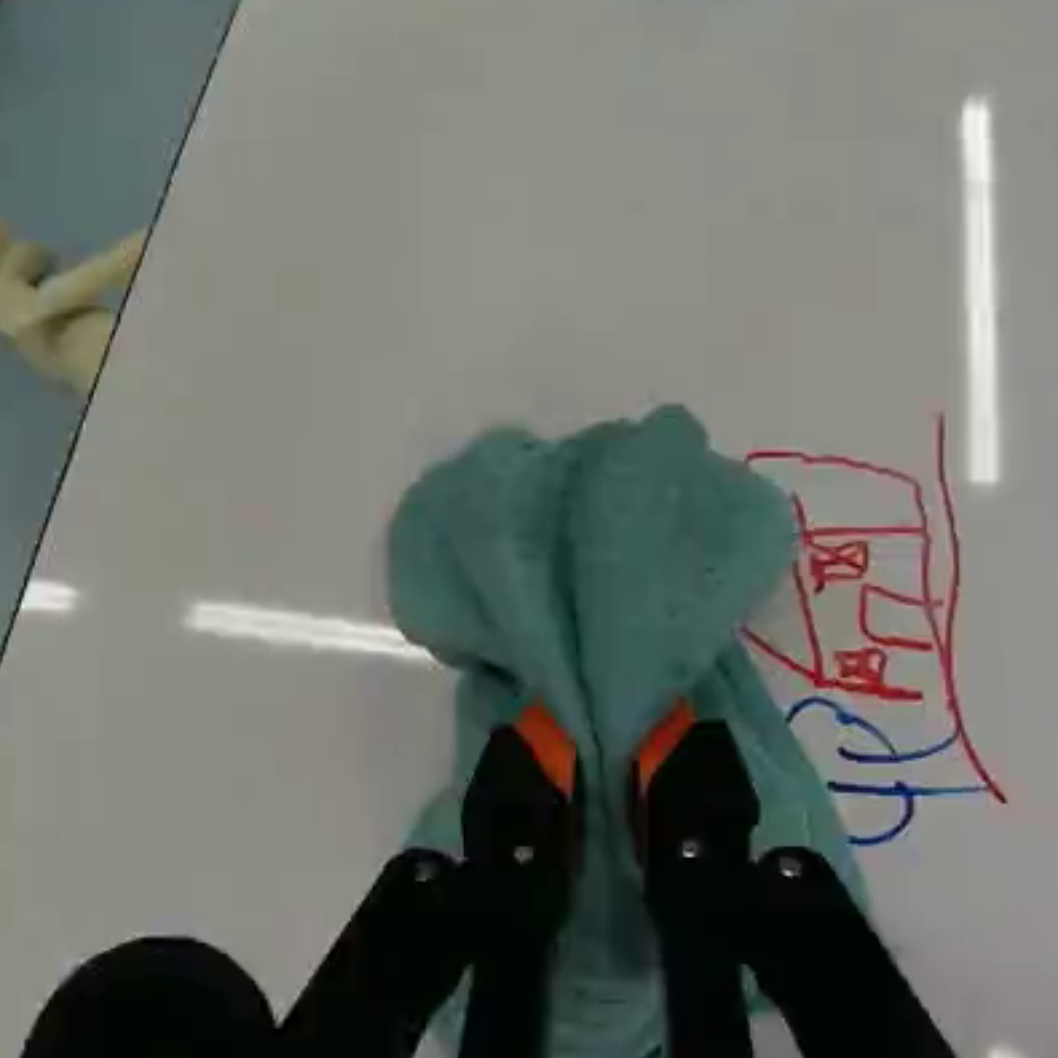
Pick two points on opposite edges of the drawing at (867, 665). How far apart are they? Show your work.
Physical size ≈ 14.8 cm
Edges: (833, 455), (895, 836)
Apparent size = √((895 − 833)² + (836 − 455)²) = 386 px
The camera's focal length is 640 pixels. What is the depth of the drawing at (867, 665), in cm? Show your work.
Distance = focal length × physical size / apparent size = 640 × 14.8 / 386 = 24.5 cm
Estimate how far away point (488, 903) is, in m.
0.118
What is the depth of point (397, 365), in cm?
27.7
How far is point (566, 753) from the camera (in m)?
0.155
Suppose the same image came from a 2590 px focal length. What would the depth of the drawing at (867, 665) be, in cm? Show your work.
Distance = focal length × physical size / apparent size = 2590 × 14.8 / 386 = 99.3 cm
